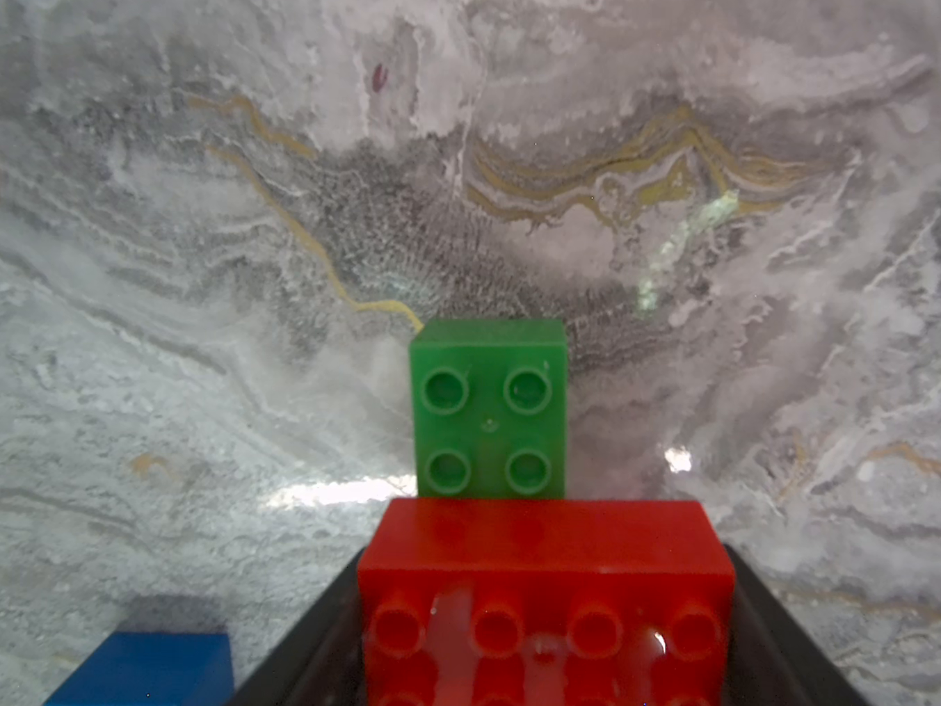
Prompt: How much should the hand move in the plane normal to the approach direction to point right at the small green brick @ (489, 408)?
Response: left by 0.011 meters, up by 0.029 meters

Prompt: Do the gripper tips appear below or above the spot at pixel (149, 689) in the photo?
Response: above

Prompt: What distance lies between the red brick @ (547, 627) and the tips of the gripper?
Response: about 0.018 meters

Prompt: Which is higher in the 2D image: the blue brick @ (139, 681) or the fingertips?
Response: the fingertips

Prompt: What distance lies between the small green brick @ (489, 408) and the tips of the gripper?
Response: about 0.033 meters

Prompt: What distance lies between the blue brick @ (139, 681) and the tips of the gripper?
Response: about 0.109 meters

